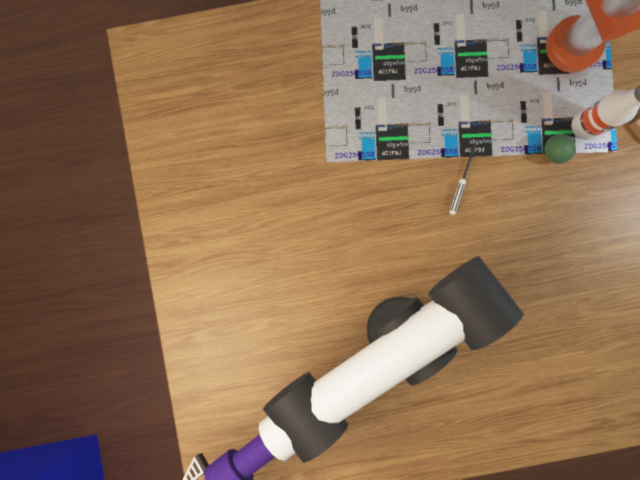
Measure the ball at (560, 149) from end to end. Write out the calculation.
Real size ≈ 5.5 cm
Edges: (560, 134), (560, 163)
Size in the image = 163 - 134 = 29 px
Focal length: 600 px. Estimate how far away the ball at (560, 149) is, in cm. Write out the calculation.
Distance = focal length * real size / size in the image = 600 * 5.5 / 29 = 113.8 cm
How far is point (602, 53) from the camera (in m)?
1.179
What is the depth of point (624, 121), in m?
1.060
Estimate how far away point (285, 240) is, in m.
1.198
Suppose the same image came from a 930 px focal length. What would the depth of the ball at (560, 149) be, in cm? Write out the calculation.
Distance = focal length * real size / size in the image = 930 * 5.5 / 29 = 176.4 cm
